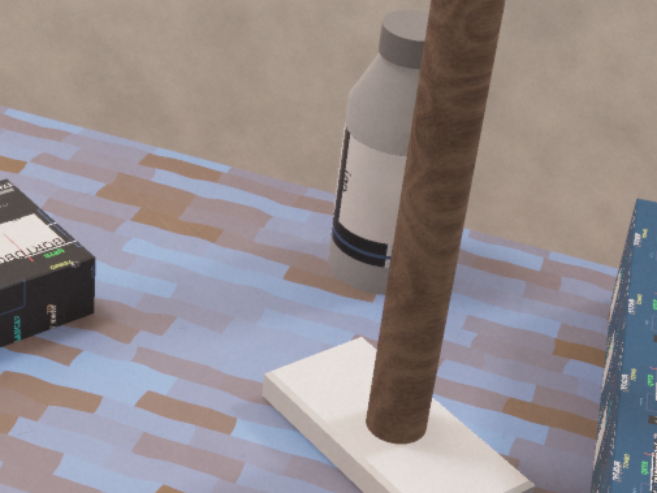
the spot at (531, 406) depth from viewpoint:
26 inches.
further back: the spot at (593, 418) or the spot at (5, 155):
The spot at (5, 155).
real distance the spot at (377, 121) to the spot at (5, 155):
8 inches.
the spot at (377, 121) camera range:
26 inches.
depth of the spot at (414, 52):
26 inches.
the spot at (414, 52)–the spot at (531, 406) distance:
6 inches.
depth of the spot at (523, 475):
24 inches.
